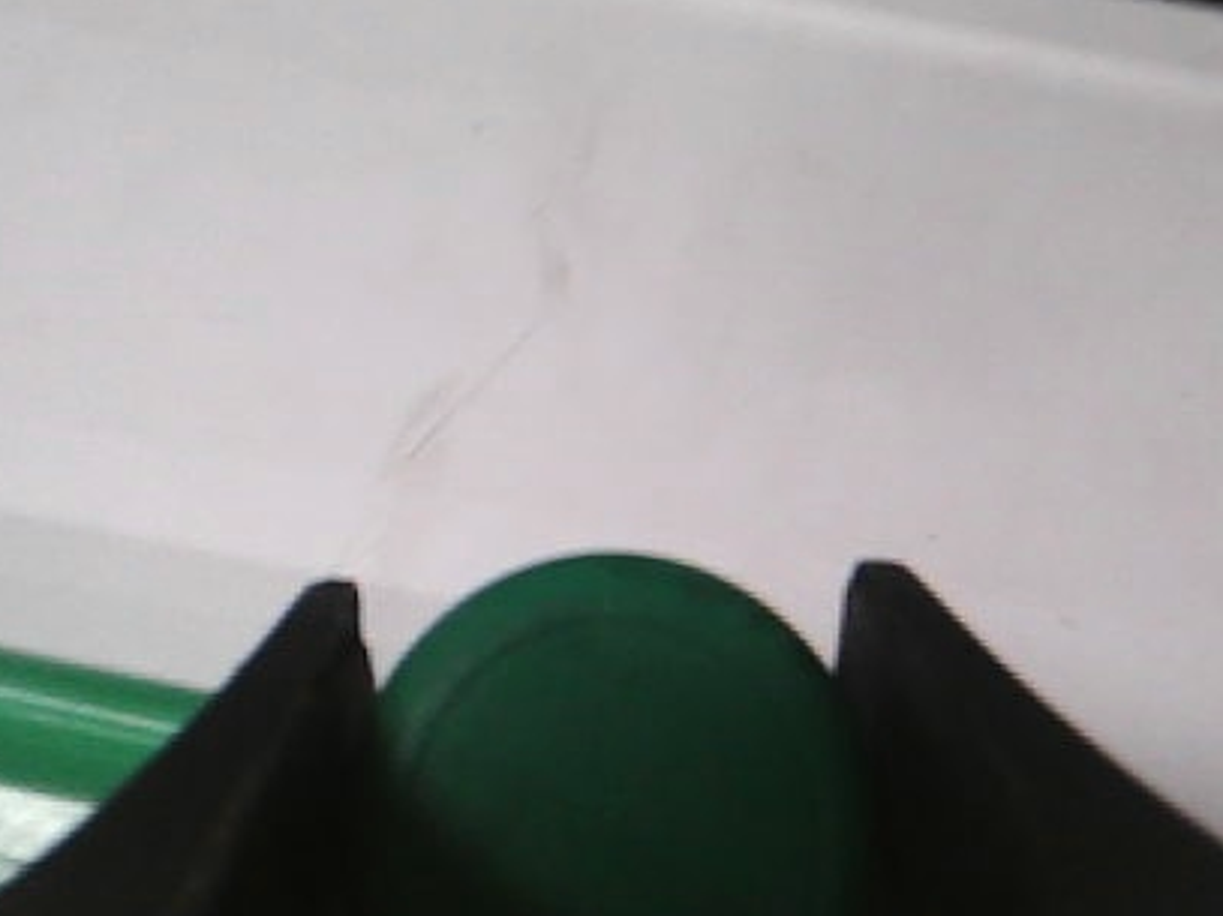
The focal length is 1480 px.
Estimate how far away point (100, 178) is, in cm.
29.4
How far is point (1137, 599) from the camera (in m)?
0.265
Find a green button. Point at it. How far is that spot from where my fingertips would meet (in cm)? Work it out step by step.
Where the fingertips would meet: pixel (632, 689), depth ≈ 11.7 cm
Green button: pixel (620, 845), depth ≈ 9.5 cm
Forward = object depth - fingertip depth = 9.5 - 11.7 = -2.2 cm
Right of the fingertips ≈ -0.1 cm
Down from the fingertips ≈ 0.4 cm
Straight-line distance = √(forward² + right² + down²) = √((-2.2)² + (-0.1)² + 0.4²) = 2.2 cm
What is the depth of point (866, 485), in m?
0.272
